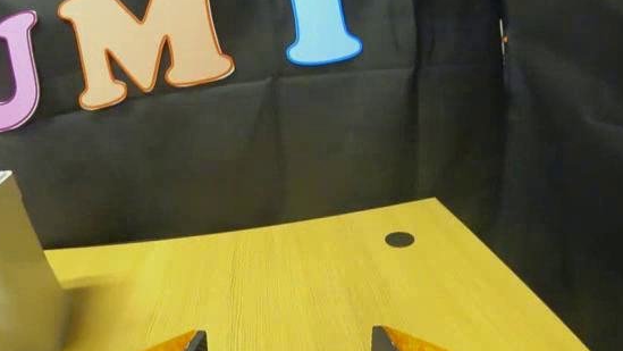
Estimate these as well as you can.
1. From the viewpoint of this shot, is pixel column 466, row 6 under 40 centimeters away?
no
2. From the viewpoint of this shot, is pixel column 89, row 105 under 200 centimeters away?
yes
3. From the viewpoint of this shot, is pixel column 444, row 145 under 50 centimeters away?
no
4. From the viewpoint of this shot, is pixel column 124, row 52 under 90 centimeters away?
yes
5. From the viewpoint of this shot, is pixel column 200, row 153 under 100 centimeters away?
yes
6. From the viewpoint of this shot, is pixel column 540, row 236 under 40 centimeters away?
no
